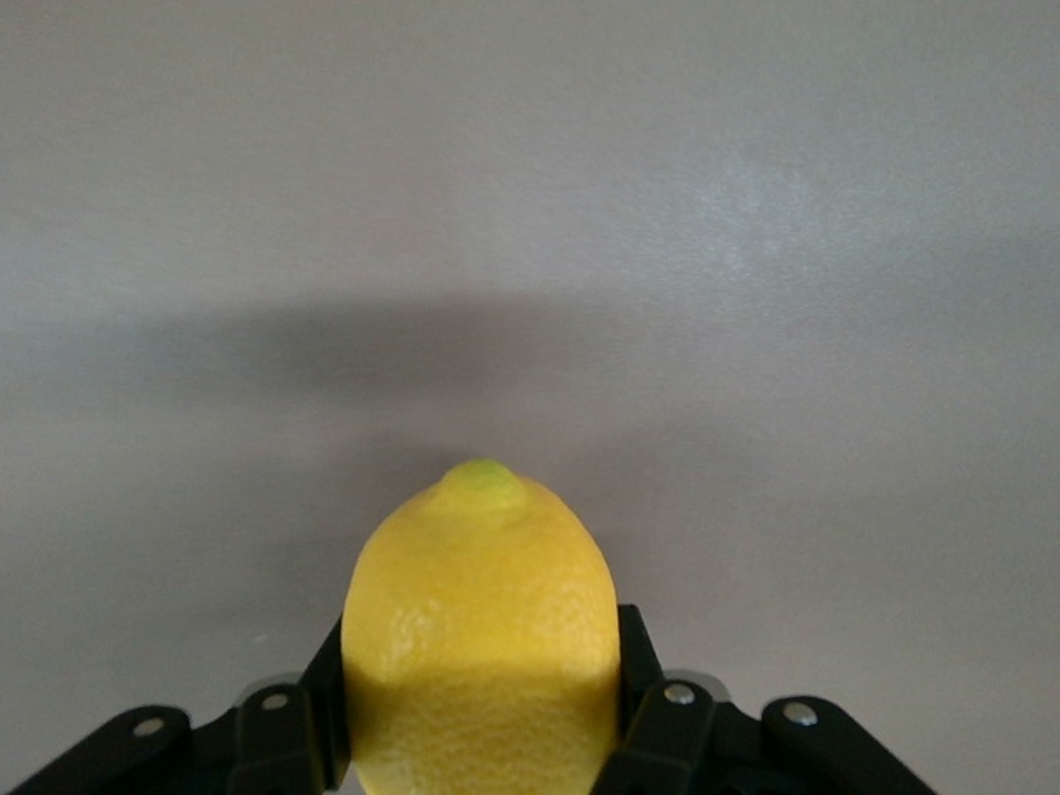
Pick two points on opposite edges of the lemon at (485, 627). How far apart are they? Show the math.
Actual size: about 5.5 cm
Endpoints: (343, 627), (616, 627)
Apparent size = 616 - 343 = 273 px
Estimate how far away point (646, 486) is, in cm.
20.3
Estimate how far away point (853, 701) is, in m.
0.215
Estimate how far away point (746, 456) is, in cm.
20.1
